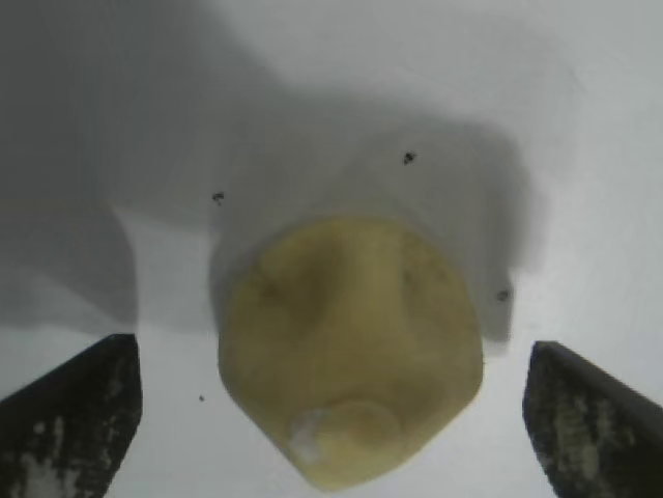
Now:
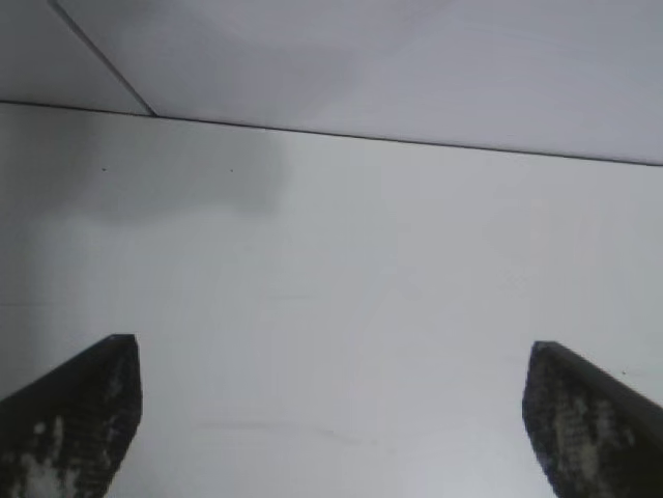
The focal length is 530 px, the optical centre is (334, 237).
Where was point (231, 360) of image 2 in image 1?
out of view
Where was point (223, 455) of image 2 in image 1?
out of view
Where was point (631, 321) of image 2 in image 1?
out of view
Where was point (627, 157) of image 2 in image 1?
out of view
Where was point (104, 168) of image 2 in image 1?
out of view
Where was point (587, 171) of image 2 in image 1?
out of view
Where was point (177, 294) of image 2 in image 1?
out of view
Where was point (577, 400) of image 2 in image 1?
on the gripper
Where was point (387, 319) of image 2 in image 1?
out of view
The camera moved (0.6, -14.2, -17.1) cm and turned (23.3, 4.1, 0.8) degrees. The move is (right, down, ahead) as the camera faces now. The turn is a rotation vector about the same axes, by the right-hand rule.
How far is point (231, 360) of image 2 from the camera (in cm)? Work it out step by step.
Same point in image 1: out of view, so can't triangulate
Depth ≈ 31.3 cm
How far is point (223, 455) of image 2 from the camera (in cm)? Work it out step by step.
Same point in image 1: out of view, so can't triangulate
Depth ≈ 30.5 cm
